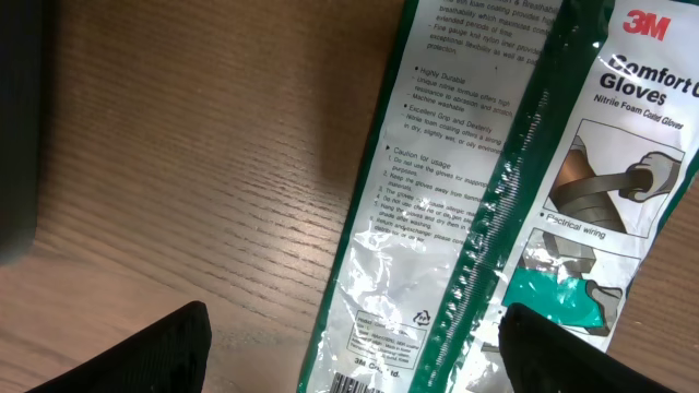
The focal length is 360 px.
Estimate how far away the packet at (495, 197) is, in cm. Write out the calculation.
Actual span ≈ 13.4 cm
Opposite edges: (363, 160), (652, 242)
Apparent span = √((652 − 363)² + (242 − 160)²) = 300 px
Distance = focal length × actual span ÷ apparent span = 360 × 13.4 ÷ 300 = 16.1 cm
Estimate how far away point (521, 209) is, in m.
0.15
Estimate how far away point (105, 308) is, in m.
0.19
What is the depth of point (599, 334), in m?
0.16
